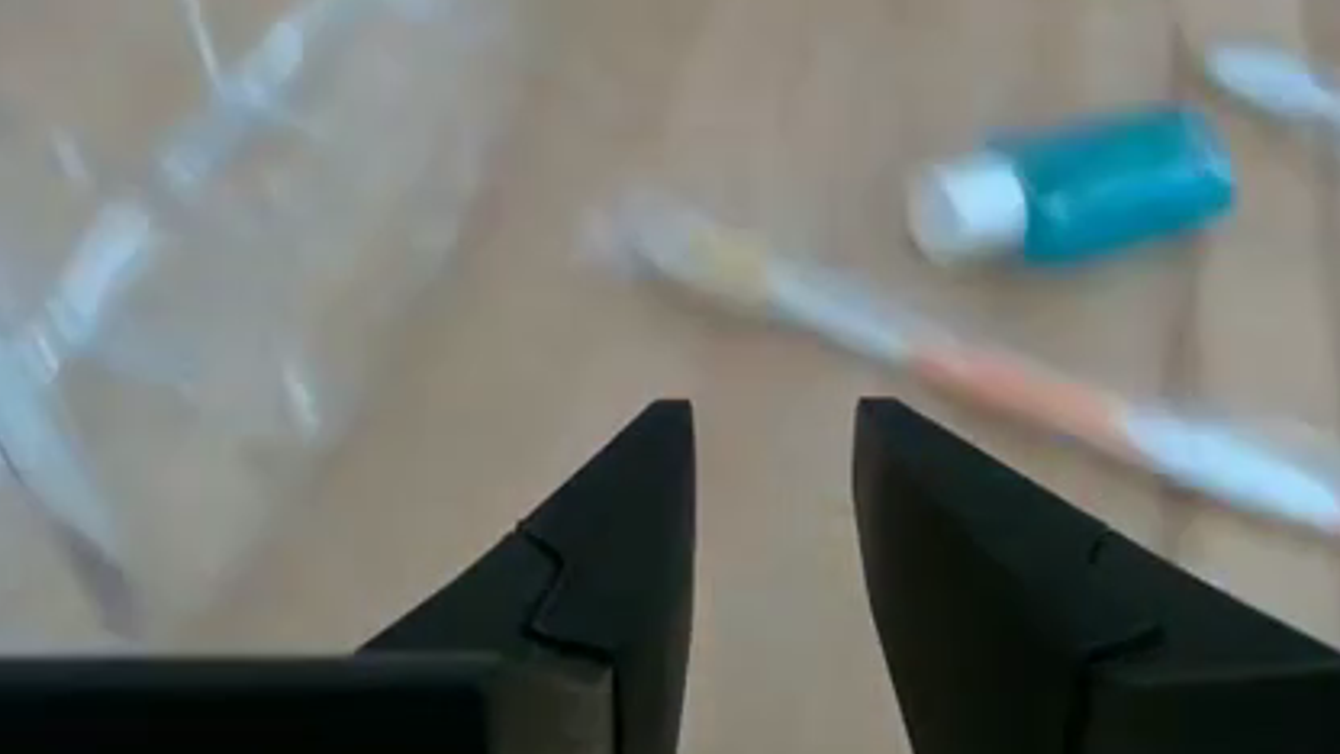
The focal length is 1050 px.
Prompt: A tray lid slides in from the camera's right side. Which is hidden last: the toothbrush @ (703,256) or the white cap @ (967,198)?
Response: the toothbrush

Prompt: Would a person facing the camera see the toothbrush @ (703,256) to the right of the blue bottle @ (1074,191)?
Response: yes

Prompt: If this image were displayed mirrored, would the blue bottle @ (1074,191) show up on the right or left half?
Response: left

